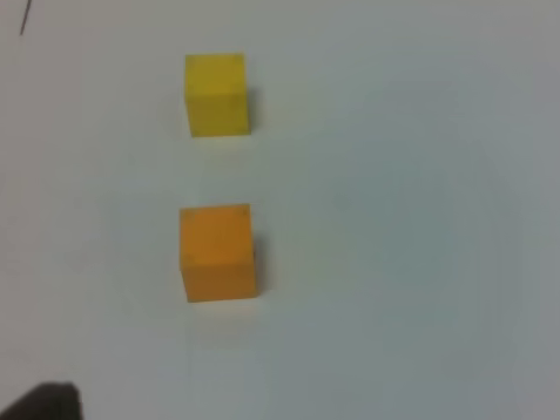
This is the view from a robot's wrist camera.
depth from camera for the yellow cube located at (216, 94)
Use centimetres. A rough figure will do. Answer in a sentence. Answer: The yellow cube located at (216, 94) sits 47 centimetres from the camera.
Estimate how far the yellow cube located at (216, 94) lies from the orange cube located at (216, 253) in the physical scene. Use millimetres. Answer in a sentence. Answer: The actual distance between the orange cube located at (216, 253) and the yellow cube located at (216, 94) is close to 128 millimetres.
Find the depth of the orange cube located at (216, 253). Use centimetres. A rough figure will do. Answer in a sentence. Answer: The distance between the lens and the orange cube located at (216, 253) is 38 centimetres.
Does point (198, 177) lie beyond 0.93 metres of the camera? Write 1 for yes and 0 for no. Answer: 0
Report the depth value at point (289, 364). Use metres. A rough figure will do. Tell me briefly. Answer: The range from the camera to point (289, 364) is 0.39 metres.
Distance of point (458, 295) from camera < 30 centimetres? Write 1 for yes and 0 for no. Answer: 0
